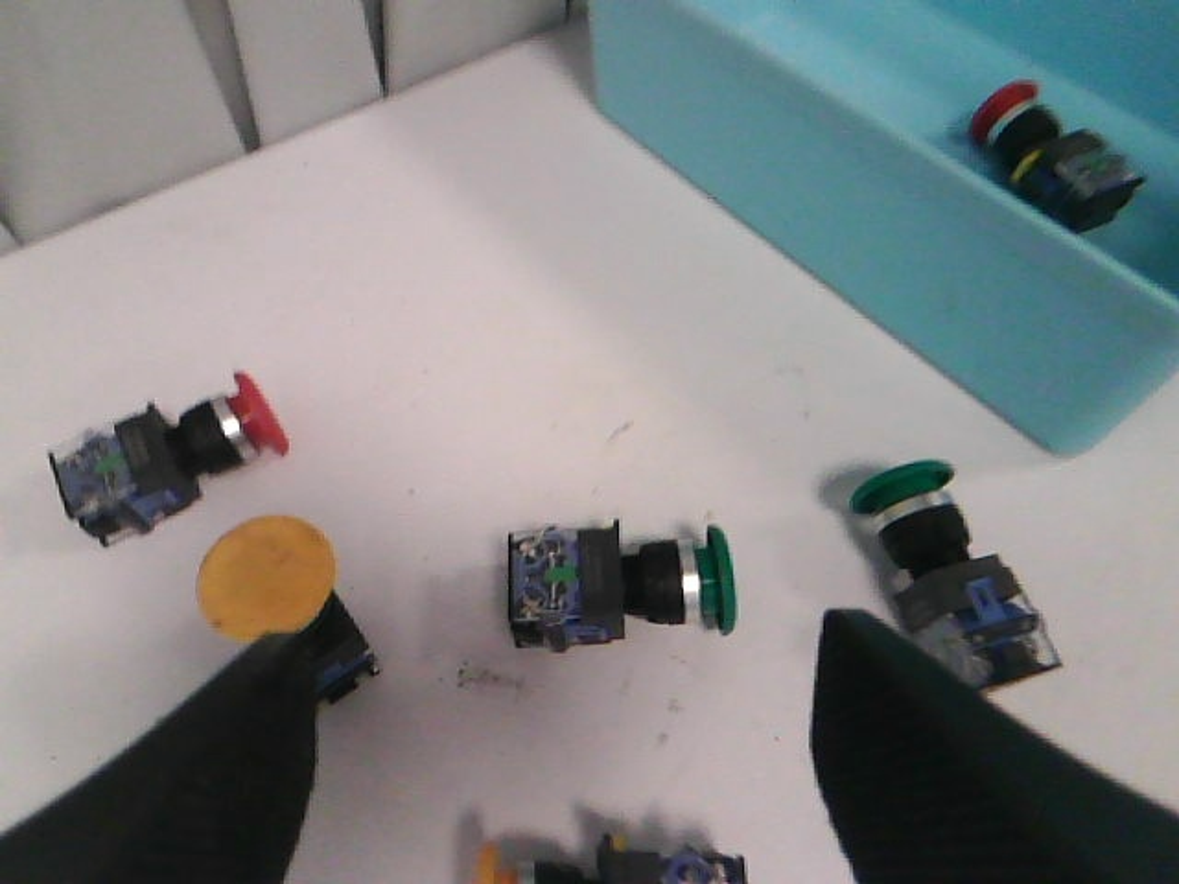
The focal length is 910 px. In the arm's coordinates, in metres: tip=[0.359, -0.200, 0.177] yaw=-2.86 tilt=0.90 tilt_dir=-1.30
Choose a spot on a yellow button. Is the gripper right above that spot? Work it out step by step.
Yellow button: pixel (268, 575)
Going straight down, the gripper lands at: (549, 828)
Offset right in the picture ≈ -0.077 m
Offset up in the picture ≈ 0.051 m
Picture right, in the arm's axes = (cos(yaw), sin(yaw)) = (cos(-2.86), sin(-2.86)) = (-0.961, -0.278)
Picture up, in the arm's axes = (-sin(yaw), cos(yaw)) = (0.278, -0.961)
Move = offset right × picture right + offset up × picture up = -0.077 × (-0.961, -0.278) + 0.051 × (0.278, -0.961) = (0.088, -0.028) m
Goal = tip + move = (0.359, -0.200) + (0.088, -0.028) = (0.447, -0.228) m
Distance to move = √(0.088² + (-0.028)²) = 0.092 m
Lined up (within 0.02 m)? 0.092 ≥ 0.02, so no
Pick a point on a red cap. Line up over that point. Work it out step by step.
Red cap: pixel (264, 431)
Going straight down, the gripper lands at: (549, 828)
Offset right in the picture ≈ -0.103 m
Offset up in the picture ≈ 0.119 m
Picture right, in the arm's axes = (cos(yaw), sin(yaw)) = (cos(-2.86), sin(-2.86)) = (-0.961, -0.278)
Picture up, in the arm's axes = (-sin(yaw), cos(yaw)) = (0.278, -0.961)
Move = offset right × picture right + offset up × picture up = -0.103 × (-0.961, -0.278) + 0.119 × (0.278, -0.961) = (0.132, -0.086) m
Goal = tip + move = (0.359, -0.200) + (0.132, -0.086) = (0.491, -0.286) m
Distance to move = √(0.132² + (-0.086)²) = 0.158 m
Lined up to begin with (within 0.02 m)? 0.158 ≥ 0.02, so no
